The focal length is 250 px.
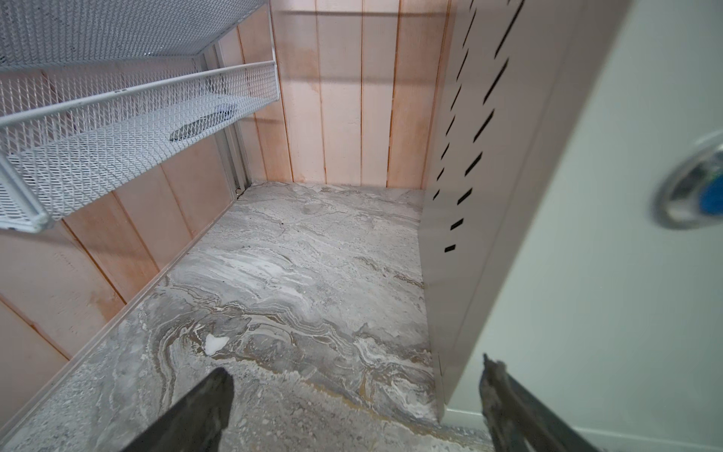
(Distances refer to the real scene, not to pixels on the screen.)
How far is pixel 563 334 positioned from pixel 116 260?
41.3 centimetres

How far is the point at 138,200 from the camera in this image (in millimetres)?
317

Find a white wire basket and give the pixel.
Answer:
(117, 117)

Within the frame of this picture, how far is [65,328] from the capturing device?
24.8cm

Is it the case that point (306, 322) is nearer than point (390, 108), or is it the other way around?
point (306, 322)

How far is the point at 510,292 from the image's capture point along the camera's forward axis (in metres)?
0.10

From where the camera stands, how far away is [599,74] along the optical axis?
62mm

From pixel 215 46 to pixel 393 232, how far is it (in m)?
0.38

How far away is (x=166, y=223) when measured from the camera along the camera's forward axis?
1.174 feet

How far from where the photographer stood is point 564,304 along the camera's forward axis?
104 mm

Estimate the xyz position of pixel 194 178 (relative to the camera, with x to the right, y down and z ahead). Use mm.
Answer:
(-253, -81, 403)

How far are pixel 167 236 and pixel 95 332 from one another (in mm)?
132

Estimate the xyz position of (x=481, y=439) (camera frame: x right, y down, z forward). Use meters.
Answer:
(0.086, 0.129, 0.170)

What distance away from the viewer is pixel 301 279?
0.28 m

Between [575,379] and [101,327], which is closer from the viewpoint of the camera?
[575,379]

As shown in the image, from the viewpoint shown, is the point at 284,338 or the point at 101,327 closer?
the point at 284,338

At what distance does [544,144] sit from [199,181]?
45.9cm

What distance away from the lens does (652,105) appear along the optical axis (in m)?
0.06
